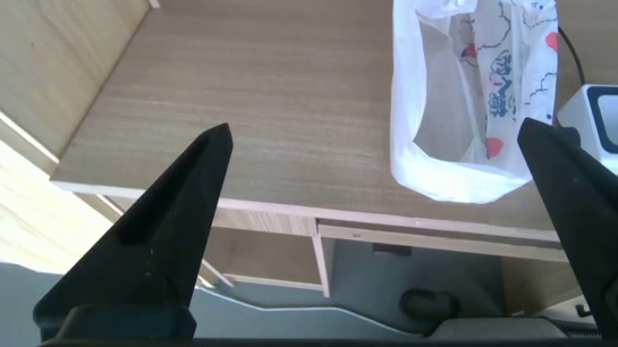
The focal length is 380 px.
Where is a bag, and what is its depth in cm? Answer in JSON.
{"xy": [473, 14], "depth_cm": 54.9}
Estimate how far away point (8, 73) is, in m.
0.390
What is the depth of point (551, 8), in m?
0.431
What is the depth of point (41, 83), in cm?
43.0
